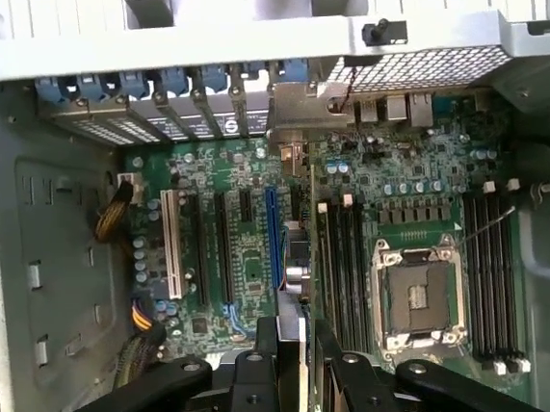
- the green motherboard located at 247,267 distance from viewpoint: 309 mm
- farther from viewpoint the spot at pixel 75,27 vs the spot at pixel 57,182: the spot at pixel 75,27
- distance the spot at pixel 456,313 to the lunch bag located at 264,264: not in this picture
